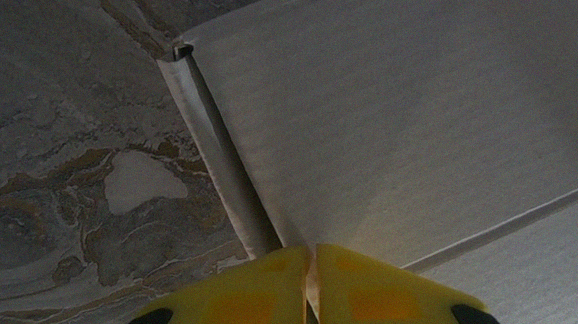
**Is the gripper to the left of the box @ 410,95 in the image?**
Yes

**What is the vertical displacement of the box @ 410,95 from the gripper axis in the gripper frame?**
Moving 0.032 metres up aligns it.

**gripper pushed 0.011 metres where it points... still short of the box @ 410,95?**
Yes

